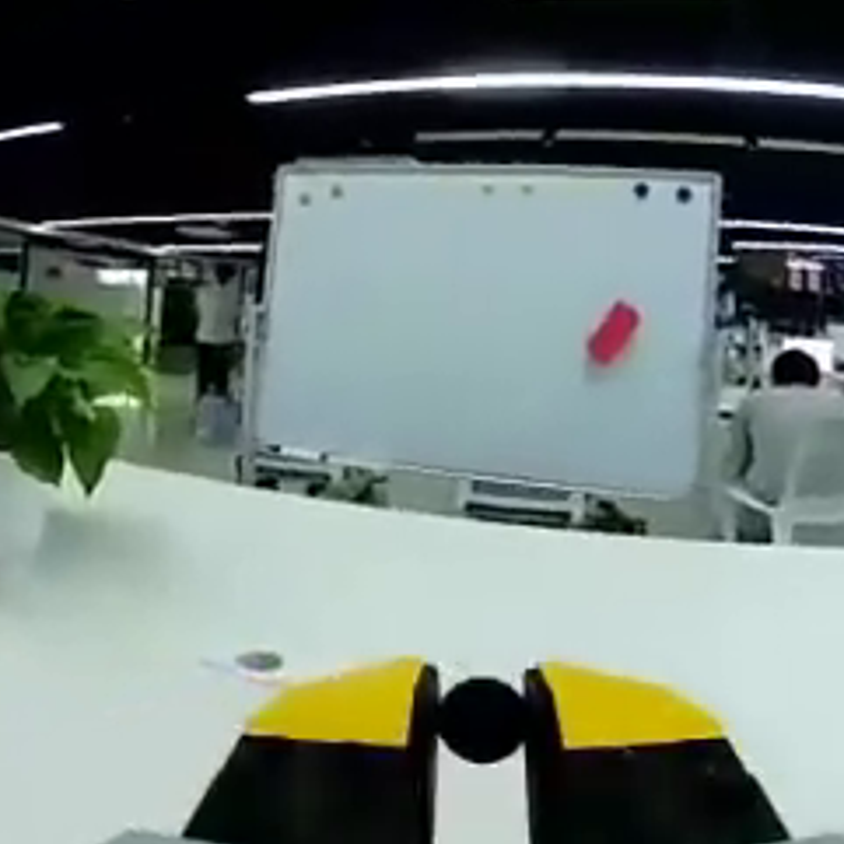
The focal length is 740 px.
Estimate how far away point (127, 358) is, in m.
0.81
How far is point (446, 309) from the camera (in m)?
1.48
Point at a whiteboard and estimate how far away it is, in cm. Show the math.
Location: (436, 302)
Edge pixels: (264, 313), (711, 336)
Apparent span = √((711 − 264)² + (336 − 313)²) = 448 px
Real span ≈ 92.8 cm
Distance = focal length × real span ÷ apparent span = 740 × 92.8 ÷ 448 = 153.3 cm
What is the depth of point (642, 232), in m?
1.39
